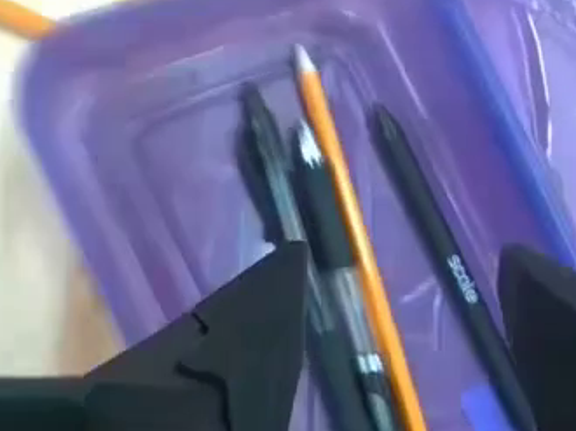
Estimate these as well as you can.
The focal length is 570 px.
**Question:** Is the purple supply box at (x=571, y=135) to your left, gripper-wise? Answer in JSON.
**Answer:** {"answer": false}

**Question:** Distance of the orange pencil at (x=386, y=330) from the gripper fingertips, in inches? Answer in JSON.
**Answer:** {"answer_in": 4}

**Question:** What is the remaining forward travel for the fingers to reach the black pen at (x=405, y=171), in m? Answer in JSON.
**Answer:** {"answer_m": 0.10}

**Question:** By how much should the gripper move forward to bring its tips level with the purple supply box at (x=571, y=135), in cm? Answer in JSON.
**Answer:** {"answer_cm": 15}

